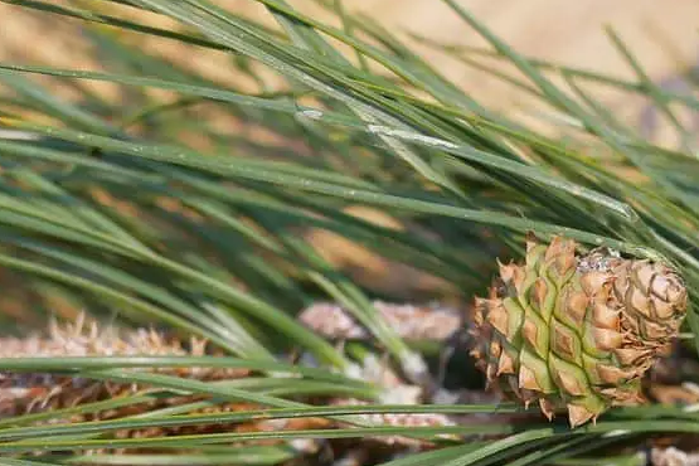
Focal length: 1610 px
the young green pine cone seen at (576, 326) ↔ point (388, 105) distance	1.6 inches
est. distance point (619, 379) to point (557, 330)	0.4 inches
the young green pine cone seen at (576, 326) depth value	8.7 inches
point (388, 105) z-depth	8.9 inches
point (619, 379) camera range	8.8 inches
